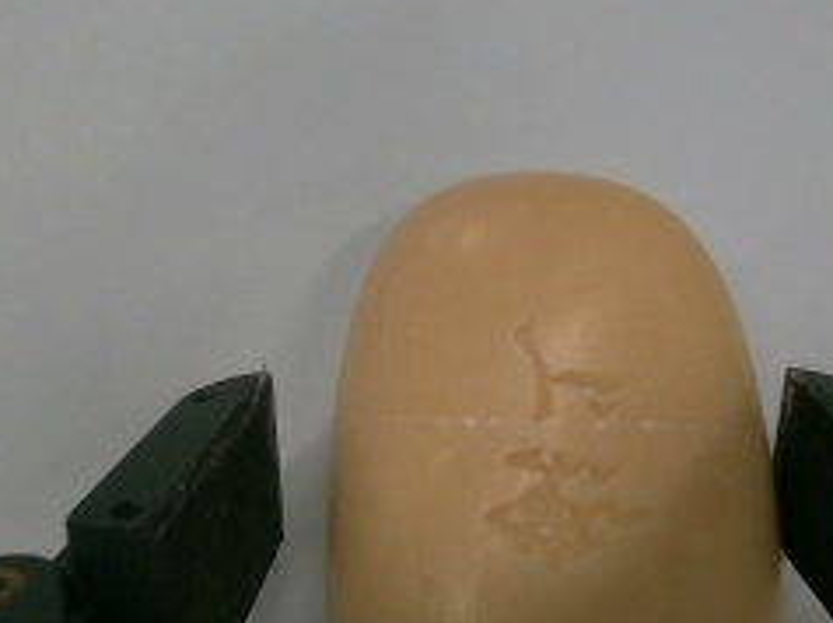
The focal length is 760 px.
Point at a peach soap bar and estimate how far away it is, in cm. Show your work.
Location: (554, 523)
Opposite edges: (334, 486), (771, 486)
Apparent size = 771 - 334 = 437 px
Real size: about 5.1 cm
Distance = focal length * real size / apparent size = 760 * 5.1 / 437 = 8.9 cm
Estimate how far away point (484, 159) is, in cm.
13.6
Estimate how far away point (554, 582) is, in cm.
8.4
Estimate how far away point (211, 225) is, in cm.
13.1
